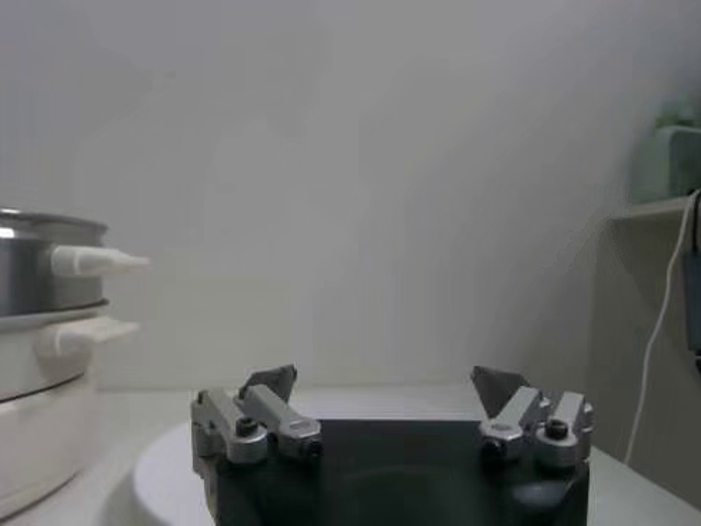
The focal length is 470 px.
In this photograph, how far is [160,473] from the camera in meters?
0.37

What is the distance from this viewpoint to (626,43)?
814 mm

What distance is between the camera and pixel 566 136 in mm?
801

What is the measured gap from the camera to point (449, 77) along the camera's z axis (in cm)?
76.6

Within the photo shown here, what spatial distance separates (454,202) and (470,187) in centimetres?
3.7

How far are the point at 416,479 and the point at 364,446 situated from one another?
0.02 metres

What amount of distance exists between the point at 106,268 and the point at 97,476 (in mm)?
184

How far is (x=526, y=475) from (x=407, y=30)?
0.76 meters

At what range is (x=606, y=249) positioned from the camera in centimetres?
81.9

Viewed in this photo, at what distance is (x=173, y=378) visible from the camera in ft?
2.33

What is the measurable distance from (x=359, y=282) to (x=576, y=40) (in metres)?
0.57

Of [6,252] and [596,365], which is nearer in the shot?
[6,252]

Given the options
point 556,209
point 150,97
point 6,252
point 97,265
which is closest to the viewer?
point 6,252

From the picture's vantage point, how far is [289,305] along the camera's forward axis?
0.73m

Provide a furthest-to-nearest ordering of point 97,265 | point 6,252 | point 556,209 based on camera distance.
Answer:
1. point 556,209
2. point 97,265
3. point 6,252

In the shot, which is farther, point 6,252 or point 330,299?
point 330,299

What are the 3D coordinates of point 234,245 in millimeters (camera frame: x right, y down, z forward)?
(-175, -27, 716)

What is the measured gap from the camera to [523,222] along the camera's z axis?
2.599 ft

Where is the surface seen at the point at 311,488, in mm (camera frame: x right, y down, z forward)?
(-11, 63, 130)

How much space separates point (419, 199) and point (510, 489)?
65.7cm

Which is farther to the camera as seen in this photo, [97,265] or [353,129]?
[353,129]

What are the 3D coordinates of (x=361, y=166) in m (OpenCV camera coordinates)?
(0.019, -0.153, 0.746)

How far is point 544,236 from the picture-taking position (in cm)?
79.9
